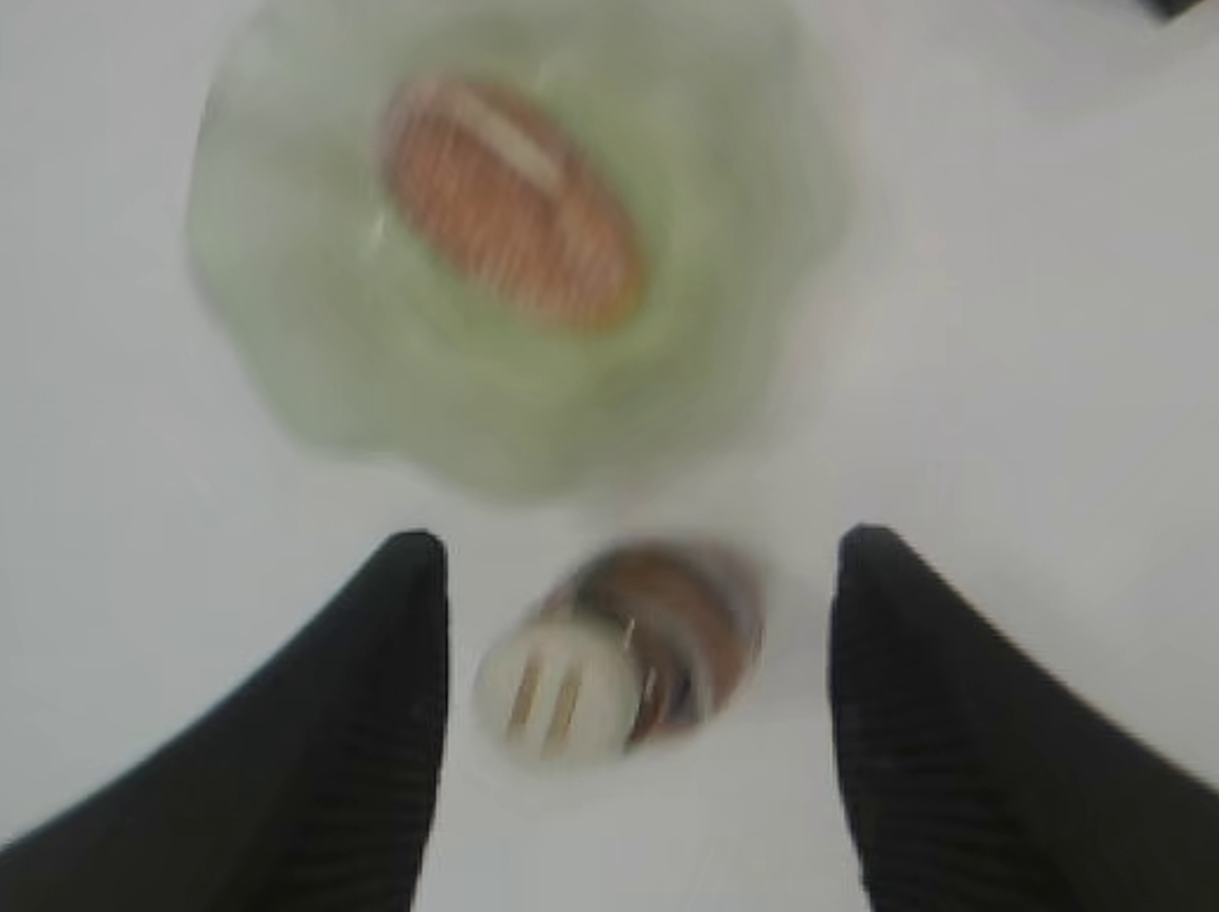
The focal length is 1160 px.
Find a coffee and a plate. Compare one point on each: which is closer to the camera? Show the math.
Coffee: pixel (621, 677), depth ≈ 22.8 cm
Plate: pixel (312, 373), depth ≈ 39.0 cm
Depths: 22.8 < 39.0
Closer to the camera: coffee
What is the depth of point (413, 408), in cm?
41.5
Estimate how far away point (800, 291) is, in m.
0.394
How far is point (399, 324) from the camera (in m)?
0.408
